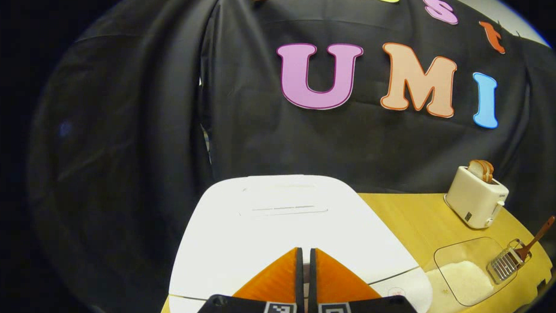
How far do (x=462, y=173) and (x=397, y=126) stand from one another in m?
0.313

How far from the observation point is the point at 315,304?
6.5 centimetres

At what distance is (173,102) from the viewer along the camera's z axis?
21.91 inches

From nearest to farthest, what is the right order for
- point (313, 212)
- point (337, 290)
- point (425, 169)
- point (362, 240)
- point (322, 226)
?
point (337, 290) → point (362, 240) → point (322, 226) → point (313, 212) → point (425, 169)

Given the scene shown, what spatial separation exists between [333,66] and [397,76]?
0.236 m

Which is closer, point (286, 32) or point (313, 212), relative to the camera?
point (313, 212)

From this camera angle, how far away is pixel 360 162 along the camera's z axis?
0.679m

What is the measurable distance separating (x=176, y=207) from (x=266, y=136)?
0.450m

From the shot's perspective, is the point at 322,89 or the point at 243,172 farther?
the point at 243,172

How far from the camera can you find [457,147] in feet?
1.722

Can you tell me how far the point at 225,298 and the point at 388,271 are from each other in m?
0.139

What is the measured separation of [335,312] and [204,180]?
0.736 m

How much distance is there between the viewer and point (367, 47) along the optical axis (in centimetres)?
53.1

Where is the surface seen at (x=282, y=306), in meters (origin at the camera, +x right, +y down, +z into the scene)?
(-0.002, 0.077, 0.062)

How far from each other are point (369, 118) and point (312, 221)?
55.4 centimetres

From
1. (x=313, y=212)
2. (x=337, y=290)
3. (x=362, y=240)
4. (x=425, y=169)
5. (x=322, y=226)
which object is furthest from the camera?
(x=425, y=169)

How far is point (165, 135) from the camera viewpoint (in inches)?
21.84

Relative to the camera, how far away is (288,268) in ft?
0.358

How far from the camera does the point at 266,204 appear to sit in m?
0.249

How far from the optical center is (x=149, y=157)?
1.683ft

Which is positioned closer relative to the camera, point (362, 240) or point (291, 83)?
point (362, 240)

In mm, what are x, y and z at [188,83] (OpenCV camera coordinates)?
(-324, -293, 584)

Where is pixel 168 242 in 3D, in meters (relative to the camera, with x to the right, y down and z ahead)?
(-0.430, 0.349, 0.573)
